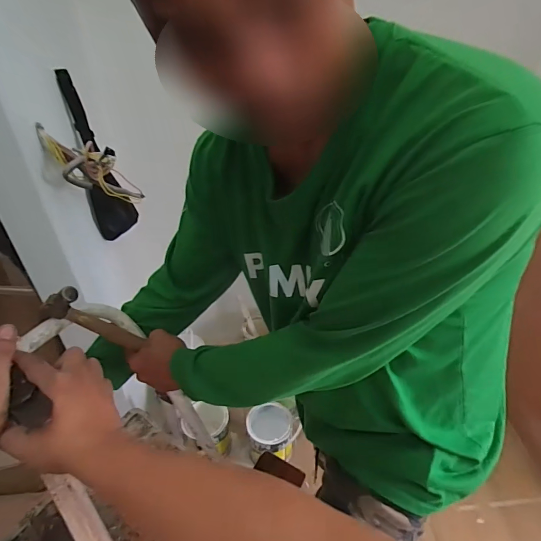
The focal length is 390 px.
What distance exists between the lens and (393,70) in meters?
0.308

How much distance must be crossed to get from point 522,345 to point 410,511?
1146mm

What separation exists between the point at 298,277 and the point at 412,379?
0.639ft

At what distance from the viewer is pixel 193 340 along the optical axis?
5.057 ft

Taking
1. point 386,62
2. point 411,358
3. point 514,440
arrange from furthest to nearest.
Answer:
1. point 514,440
2. point 411,358
3. point 386,62

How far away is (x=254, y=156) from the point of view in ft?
1.461

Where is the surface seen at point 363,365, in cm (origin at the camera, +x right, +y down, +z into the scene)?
(10.2, 10.4, 42.1)

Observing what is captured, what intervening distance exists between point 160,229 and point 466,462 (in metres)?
1.037

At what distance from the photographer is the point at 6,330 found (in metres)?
0.399

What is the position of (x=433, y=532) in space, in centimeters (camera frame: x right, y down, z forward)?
(51.4, 82.9, 122.0)

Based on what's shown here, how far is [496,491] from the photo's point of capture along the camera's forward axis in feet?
4.373

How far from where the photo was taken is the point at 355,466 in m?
0.586

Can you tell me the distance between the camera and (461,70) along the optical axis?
273 millimetres

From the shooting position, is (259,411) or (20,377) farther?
(259,411)

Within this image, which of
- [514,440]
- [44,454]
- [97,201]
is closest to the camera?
[44,454]

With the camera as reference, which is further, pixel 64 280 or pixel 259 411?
pixel 259 411

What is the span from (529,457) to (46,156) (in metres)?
1.772

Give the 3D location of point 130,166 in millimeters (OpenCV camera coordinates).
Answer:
(-408, -301, 1124)

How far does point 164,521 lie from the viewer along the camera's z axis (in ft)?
1.030

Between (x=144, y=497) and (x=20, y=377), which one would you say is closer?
(x=144, y=497)

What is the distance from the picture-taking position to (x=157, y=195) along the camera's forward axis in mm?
1228

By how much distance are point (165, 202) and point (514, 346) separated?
1359 millimetres

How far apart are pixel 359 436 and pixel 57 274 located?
2.361 ft
